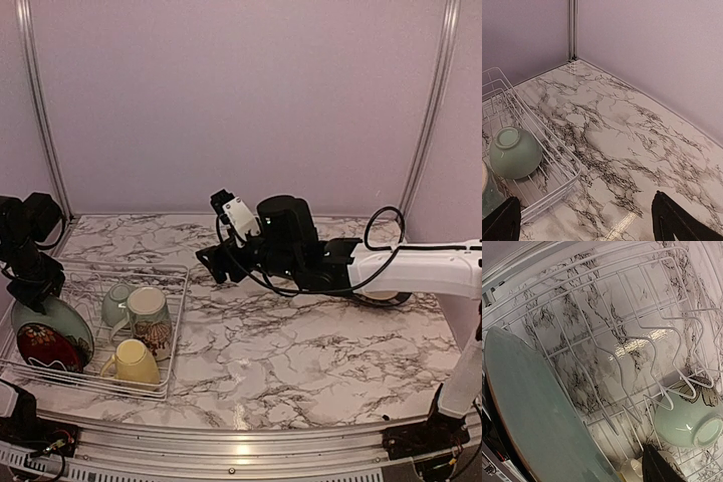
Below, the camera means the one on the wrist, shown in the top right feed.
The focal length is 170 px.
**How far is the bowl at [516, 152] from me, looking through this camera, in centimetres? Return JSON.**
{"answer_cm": 28}

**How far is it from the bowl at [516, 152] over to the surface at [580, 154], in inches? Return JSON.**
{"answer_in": 6}

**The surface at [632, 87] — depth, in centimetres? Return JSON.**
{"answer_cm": 61}

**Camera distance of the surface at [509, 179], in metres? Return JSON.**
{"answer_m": 0.31}

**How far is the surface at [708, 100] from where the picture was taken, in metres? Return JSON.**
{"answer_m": 0.43}

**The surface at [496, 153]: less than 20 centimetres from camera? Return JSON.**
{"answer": false}

